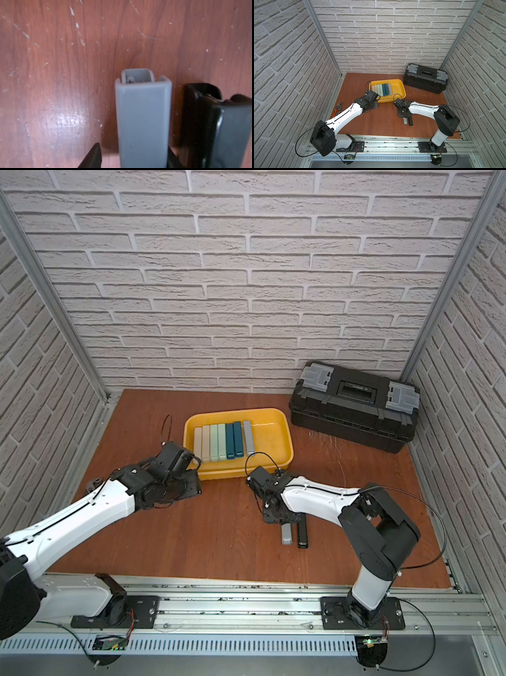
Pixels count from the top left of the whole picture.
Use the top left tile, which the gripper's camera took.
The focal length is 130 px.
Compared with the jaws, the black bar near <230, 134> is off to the right.
